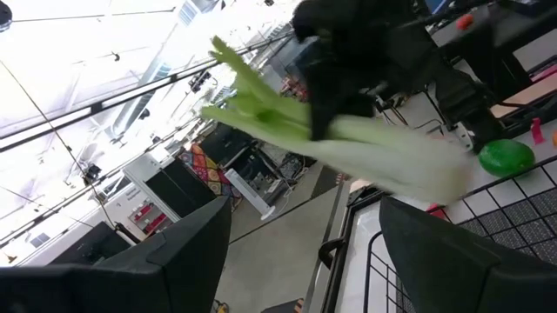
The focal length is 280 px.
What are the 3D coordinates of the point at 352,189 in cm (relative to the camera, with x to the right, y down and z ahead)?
(22.0, 9.6, 87.2)

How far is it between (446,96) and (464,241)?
0.578 m

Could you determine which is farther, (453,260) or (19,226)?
(19,226)

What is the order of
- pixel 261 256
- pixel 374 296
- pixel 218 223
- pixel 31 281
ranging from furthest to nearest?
1. pixel 261 256
2. pixel 374 296
3. pixel 218 223
4. pixel 31 281

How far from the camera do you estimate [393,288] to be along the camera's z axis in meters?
0.481

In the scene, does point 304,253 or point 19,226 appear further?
point 19,226

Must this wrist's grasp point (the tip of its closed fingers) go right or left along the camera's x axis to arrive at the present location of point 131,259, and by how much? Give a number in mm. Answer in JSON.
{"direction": "left", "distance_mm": 42}

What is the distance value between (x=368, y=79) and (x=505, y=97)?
0.878 m

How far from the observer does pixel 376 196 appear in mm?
744

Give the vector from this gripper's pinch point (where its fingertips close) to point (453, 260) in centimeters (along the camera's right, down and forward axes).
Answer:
(3.1, 0.5, -4.3)

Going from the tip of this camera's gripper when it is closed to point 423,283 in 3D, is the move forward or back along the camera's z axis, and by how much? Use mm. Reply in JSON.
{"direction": "back", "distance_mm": 31}

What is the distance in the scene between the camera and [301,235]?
9.685 feet

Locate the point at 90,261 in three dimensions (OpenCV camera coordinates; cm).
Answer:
(-189.2, 101.9, 277.6)

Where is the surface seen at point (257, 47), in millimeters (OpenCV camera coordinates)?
(-387, -1816, 4568)

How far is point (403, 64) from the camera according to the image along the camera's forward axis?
29.0 cm

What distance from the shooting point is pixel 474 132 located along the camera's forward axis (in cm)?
58.3

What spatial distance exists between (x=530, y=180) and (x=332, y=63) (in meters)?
0.424

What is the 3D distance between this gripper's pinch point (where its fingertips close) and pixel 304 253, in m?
2.665

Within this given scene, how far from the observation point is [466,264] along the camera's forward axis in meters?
0.063

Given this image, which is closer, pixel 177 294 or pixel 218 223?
pixel 177 294

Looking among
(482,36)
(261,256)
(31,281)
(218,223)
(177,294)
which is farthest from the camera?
(261,256)

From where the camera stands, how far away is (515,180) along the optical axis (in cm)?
46.3

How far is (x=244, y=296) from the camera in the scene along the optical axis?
2791 millimetres

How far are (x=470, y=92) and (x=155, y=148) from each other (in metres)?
4.883

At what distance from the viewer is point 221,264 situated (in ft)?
0.307

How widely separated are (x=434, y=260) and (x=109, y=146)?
520.1 cm

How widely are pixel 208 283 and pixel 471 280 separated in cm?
6.6
